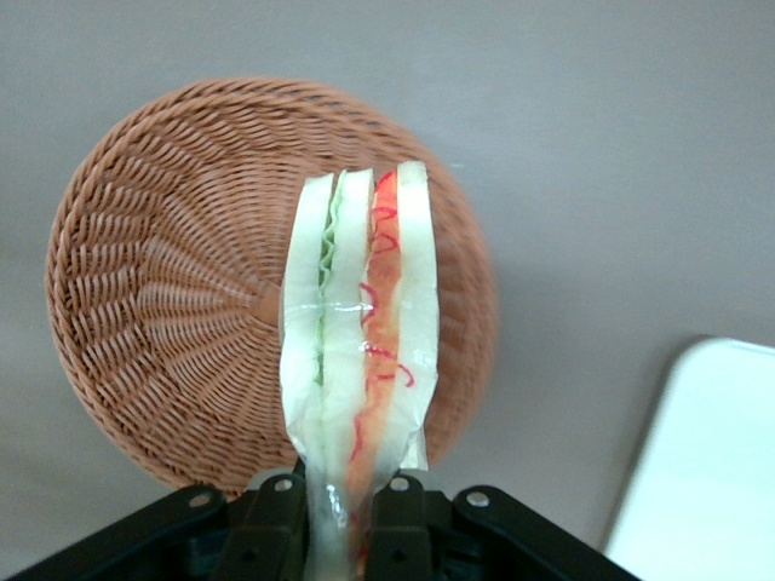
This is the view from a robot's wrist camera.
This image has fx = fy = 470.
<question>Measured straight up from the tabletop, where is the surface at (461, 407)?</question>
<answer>2.3 inches</answer>
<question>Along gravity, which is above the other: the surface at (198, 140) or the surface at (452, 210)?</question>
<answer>the surface at (452, 210)</answer>
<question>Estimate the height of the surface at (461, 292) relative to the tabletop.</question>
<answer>1.8 inches</answer>
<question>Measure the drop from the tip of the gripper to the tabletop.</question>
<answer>7.6 inches</answer>
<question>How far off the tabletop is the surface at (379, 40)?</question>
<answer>0.0 inches</answer>
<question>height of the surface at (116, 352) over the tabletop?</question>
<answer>1.2 inches</answer>
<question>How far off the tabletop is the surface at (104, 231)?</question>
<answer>1.4 inches</answer>
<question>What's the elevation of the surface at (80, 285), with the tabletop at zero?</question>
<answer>1.7 inches</answer>
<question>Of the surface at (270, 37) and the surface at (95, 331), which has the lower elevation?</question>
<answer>the surface at (270, 37)</answer>
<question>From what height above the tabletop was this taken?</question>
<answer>13.4 inches</answer>
